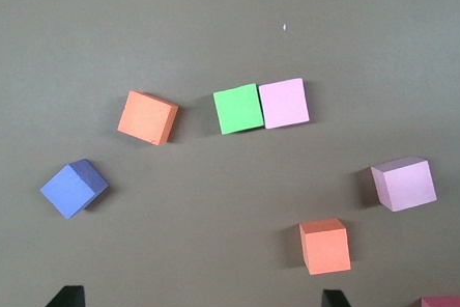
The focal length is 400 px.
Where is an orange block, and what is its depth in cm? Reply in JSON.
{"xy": [325, 252], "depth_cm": 58.0}
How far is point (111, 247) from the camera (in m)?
0.651
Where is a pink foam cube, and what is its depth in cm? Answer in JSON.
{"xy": [404, 182], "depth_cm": 56.2}
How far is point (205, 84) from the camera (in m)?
0.614
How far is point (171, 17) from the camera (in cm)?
60.4
